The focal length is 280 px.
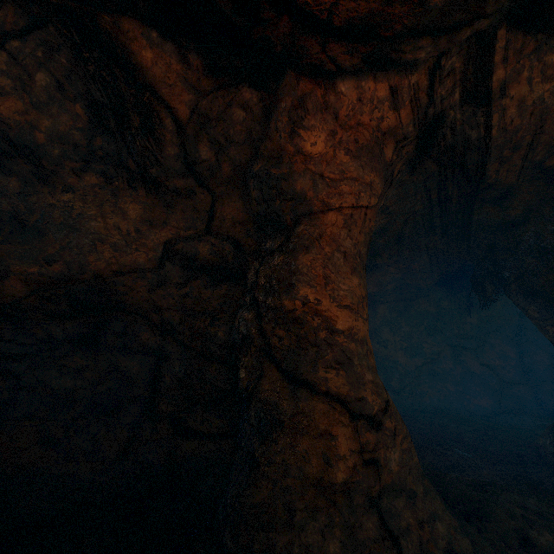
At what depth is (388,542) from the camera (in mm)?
2334

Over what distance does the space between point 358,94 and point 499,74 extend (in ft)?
5.42

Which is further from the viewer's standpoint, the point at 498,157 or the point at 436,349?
the point at 436,349

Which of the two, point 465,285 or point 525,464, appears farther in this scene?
point 465,285

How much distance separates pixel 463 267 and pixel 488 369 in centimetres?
447

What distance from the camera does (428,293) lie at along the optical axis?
35.4 ft

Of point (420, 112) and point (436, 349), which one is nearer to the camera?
point (420, 112)

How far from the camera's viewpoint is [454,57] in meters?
3.03

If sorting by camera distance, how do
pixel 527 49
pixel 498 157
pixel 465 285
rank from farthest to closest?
1. pixel 465 285
2. pixel 498 157
3. pixel 527 49

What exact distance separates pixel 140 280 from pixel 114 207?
1037mm

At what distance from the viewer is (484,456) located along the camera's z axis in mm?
5590

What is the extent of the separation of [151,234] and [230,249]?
3.66ft

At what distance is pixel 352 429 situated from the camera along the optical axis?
256 cm

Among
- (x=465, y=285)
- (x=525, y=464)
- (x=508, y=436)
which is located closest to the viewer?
(x=525, y=464)

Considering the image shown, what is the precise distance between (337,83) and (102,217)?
11.0 ft

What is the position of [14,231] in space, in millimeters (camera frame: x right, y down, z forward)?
(-3329, -576, 3510)

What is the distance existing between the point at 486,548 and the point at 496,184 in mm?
4864

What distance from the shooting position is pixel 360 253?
11.3 feet

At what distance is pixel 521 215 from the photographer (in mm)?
5637

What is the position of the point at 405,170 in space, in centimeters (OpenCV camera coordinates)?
(196, -163, 423)

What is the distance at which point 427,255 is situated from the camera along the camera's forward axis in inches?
324

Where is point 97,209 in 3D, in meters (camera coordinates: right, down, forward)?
(-2.38, -0.90, 3.67)

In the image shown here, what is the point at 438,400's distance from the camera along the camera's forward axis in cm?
1006
